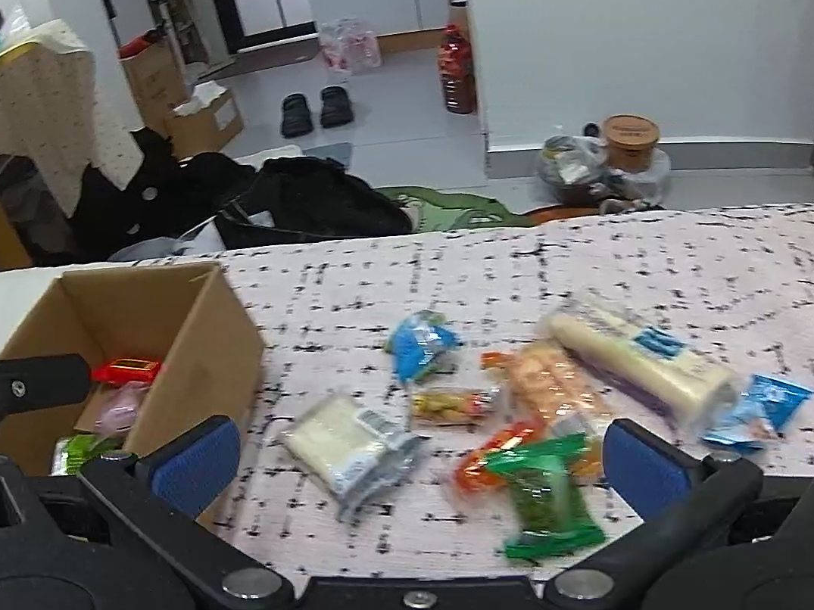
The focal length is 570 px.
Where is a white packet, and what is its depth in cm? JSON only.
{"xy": [344, 446], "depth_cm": 30.8}
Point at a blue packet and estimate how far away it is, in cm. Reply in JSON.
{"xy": [424, 343], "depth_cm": 36.1}
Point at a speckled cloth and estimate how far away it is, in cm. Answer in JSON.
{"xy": [784, 287], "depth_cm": 32.9}
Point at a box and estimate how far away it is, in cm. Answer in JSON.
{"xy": [208, 347], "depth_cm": 31.5}
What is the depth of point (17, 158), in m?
1.131
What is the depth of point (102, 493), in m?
0.071
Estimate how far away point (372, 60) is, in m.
2.265
